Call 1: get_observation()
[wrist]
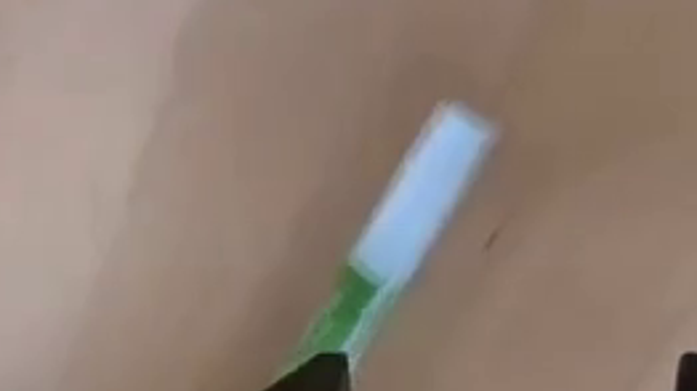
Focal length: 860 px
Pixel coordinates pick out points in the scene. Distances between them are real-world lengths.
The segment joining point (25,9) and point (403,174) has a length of 2.4 inches.
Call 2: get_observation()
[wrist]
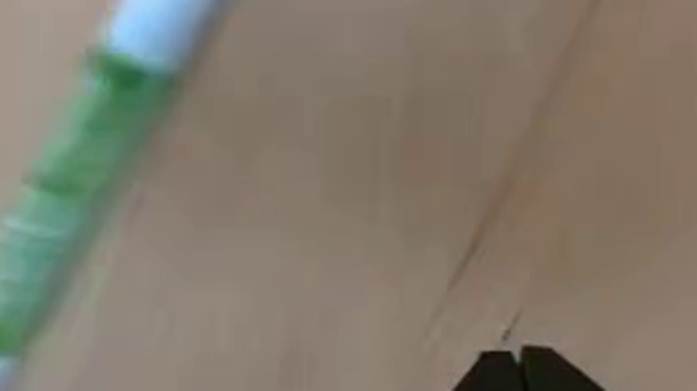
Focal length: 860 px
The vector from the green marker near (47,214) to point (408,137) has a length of 2.0 inches.
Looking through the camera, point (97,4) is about 4.6 inches away.
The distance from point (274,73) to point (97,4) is 1.0 inches.
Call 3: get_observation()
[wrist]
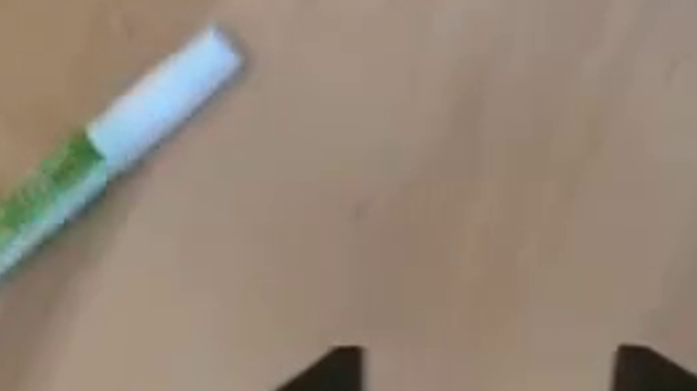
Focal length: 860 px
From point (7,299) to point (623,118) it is 4.7 inches.
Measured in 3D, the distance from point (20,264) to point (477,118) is 3.6 inches.
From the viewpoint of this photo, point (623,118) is 5.7 inches away.
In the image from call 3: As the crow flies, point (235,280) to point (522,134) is 2.3 inches.
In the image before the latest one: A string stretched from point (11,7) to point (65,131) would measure 0.7 inches.
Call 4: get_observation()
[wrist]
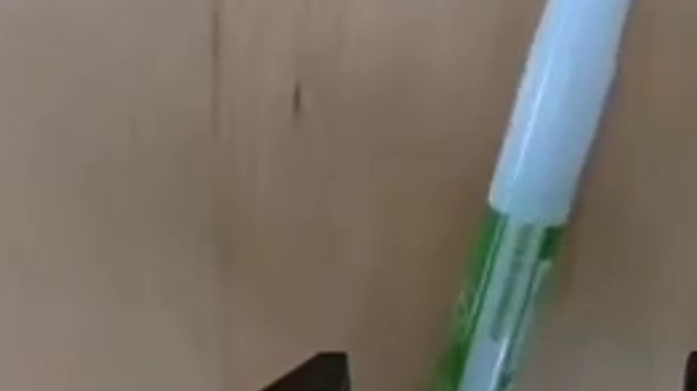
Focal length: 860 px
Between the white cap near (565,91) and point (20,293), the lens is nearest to the white cap near (565,91).
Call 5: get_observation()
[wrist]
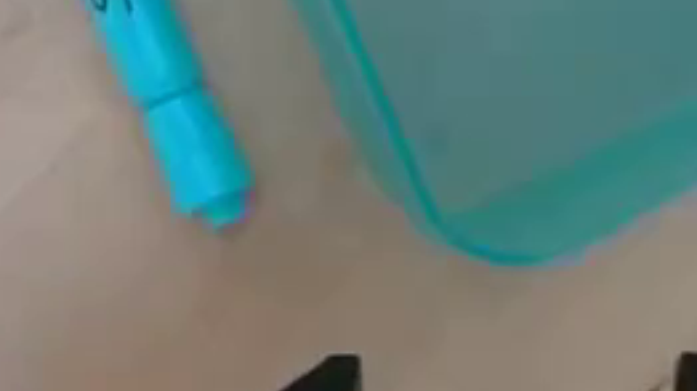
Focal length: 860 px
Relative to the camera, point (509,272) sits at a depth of 8.4 inches.
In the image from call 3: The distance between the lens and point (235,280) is 6.3 inches.
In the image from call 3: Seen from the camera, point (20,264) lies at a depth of 6.6 inches.
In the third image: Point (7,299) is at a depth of 6.6 inches.
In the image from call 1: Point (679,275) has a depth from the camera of 5.4 inches.
